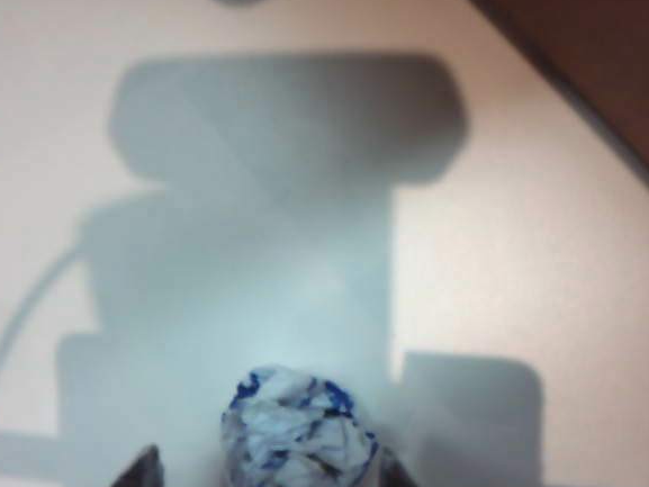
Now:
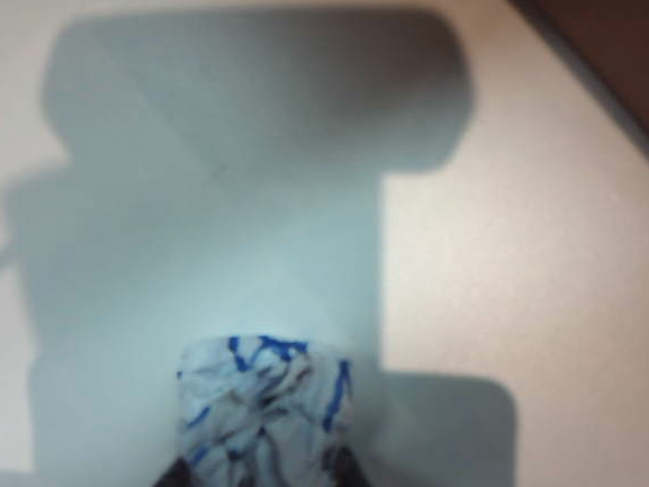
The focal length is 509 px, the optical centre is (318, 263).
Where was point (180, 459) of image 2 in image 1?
on the gripper
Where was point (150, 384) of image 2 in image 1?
[216, 377]
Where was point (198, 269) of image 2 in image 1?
[259, 279]
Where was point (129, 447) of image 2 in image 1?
[197, 432]
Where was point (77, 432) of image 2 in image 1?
[152, 420]
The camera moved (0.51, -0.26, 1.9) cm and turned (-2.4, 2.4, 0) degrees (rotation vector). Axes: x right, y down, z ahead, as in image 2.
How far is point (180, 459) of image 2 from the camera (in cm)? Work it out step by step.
In image 1: it moves with the camera, so can't triangulate
Depth ≈ 9.0 cm
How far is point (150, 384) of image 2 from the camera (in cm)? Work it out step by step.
In image 1: (216, 377)
Lens distortion: small
Without the rotation = (216, 377) rotated by (2.4, -2.4, 0) degrees = (195, 356)
Shift in x = 195 - 150 = 45 px
Pixels from centre = 195 - 318 = -123 px
Depth = (focal length · move right - pixels from centre · move ahead) / shift = (509 · 0.51 - (-123) · 1.9) / 45 = (259.59 - (-233.7)) / 45 = 493.29 / 45 = 11.0 cm
